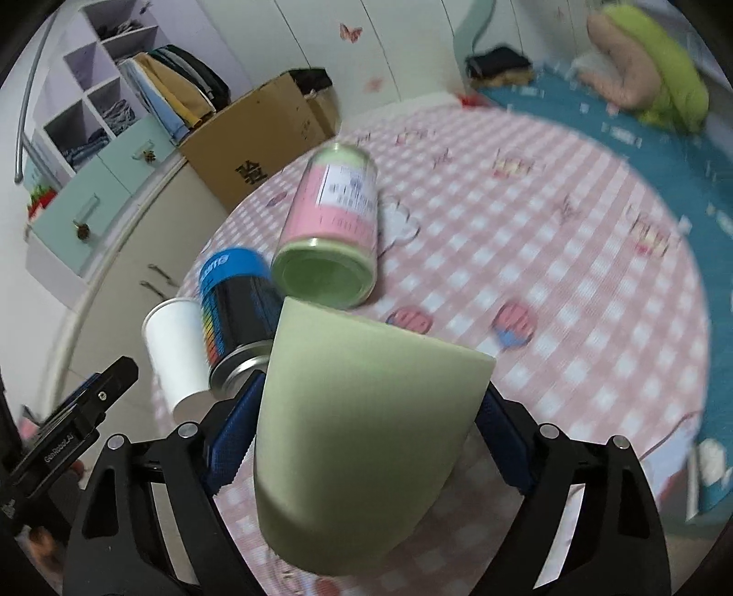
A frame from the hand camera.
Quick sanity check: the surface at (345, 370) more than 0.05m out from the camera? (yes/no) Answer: yes
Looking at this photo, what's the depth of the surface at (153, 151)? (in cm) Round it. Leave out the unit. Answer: 77
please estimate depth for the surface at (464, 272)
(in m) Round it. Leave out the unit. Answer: 0.18
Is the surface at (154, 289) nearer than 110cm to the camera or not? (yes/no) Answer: yes
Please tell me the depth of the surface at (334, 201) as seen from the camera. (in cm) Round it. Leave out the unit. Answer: 17
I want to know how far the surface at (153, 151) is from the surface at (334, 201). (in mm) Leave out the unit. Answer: 1147
